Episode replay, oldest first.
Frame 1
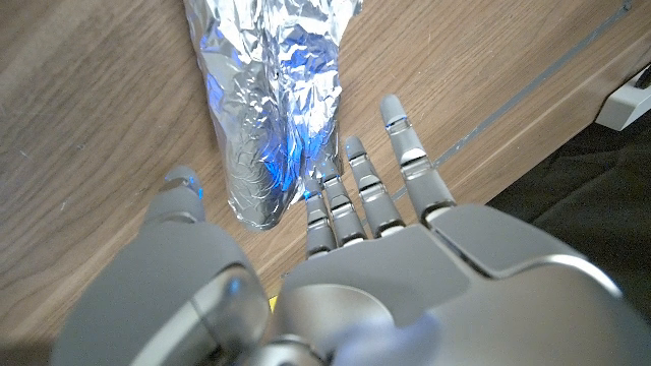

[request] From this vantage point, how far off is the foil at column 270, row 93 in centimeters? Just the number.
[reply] 15.7
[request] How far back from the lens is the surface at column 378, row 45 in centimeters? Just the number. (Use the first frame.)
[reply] 20.8
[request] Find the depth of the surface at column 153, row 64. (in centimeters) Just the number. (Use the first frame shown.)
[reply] 15.3
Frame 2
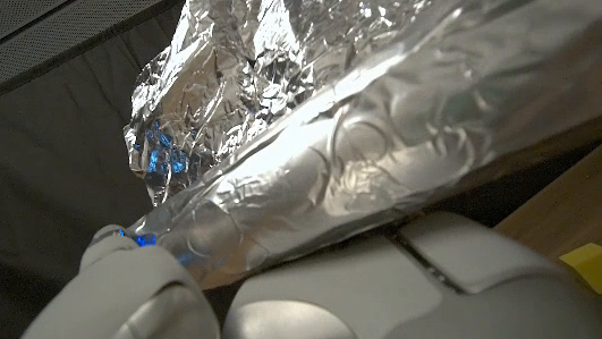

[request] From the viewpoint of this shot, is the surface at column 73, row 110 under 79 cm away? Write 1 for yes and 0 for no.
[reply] 1
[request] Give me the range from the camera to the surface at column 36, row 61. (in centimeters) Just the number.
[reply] 57.6
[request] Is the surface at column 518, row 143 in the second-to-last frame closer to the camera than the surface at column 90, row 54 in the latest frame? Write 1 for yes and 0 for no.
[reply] 1
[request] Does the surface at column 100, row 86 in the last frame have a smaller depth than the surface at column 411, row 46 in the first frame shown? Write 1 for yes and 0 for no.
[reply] 0
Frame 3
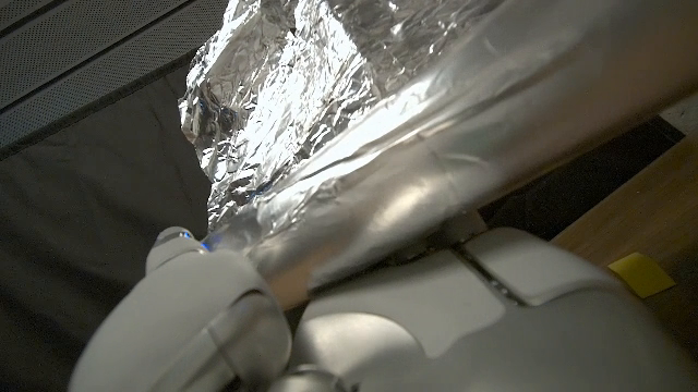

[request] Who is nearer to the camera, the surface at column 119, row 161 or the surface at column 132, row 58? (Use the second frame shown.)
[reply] surface at column 119, row 161
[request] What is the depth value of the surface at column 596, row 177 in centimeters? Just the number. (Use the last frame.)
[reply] 51.4
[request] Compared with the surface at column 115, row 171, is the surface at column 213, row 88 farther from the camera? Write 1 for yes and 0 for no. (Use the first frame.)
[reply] 0
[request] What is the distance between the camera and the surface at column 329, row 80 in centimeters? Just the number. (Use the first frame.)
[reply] 18.8
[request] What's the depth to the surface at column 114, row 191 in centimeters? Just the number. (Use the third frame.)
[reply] 55.7
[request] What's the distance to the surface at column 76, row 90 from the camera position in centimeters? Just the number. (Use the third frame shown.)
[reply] 110.0
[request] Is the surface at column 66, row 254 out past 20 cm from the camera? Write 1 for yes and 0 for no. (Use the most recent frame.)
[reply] 1
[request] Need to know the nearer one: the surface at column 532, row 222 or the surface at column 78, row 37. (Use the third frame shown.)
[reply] surface at column 532, row 222
